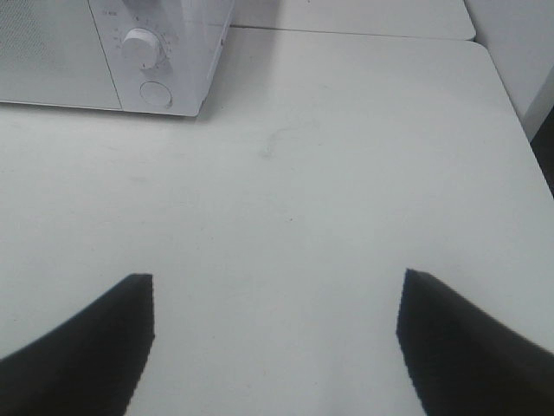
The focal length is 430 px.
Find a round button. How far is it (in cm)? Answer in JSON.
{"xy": [156, 94], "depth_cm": 50.1}
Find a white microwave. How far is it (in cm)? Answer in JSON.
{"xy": [52, 52], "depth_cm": 47.4}
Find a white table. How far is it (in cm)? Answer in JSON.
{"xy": [345, 173], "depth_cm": 49.1}
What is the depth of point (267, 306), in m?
0.38
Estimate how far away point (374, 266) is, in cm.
41.3
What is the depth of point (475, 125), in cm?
55.2
